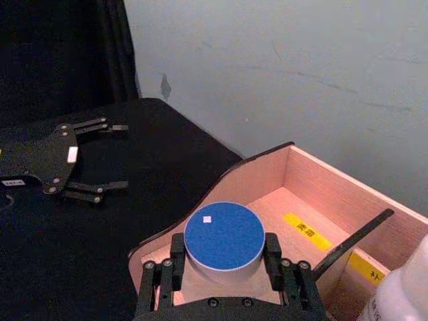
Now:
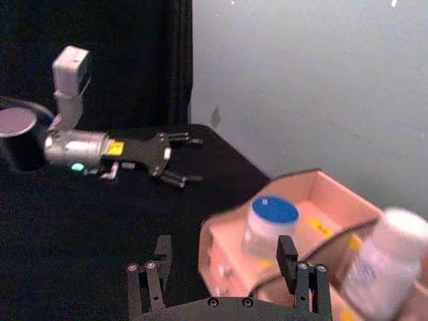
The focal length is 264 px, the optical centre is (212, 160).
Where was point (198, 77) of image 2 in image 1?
[138, 41]
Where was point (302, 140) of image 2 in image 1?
[267, 101]
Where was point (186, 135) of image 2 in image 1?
[103, 121]
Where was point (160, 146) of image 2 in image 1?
[61, 146]
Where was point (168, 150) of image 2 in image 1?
[73, 149]
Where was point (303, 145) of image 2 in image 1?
[269, 108]
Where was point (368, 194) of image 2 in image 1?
[360, 164]
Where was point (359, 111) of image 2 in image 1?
[338, 50]
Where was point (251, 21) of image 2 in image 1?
out of view
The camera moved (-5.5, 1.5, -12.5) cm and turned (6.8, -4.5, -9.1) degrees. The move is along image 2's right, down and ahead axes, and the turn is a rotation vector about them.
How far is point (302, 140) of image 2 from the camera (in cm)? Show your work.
In image 1: (267, 101)
Lens distortion: small
Corrected for the turn = (267, 101) rotated by (-6.8, 4.5, 9.1) degrees = (294, 143)
Shift in x = 294 - 302 = -8 px, too small to triangulate
Depth by eye ~ 52.6 cm
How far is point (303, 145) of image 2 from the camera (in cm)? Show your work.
In image 1: (269, 108)
Lens distortion: small
Corrected for the turn = (269, 108) rotated by (-6.8, 4.5, 9.1) degrees = (295, 150)
Shift in x = 295 - 303 = -8 px, too small to triangulate
Depth by eye ~ 52.5 cm
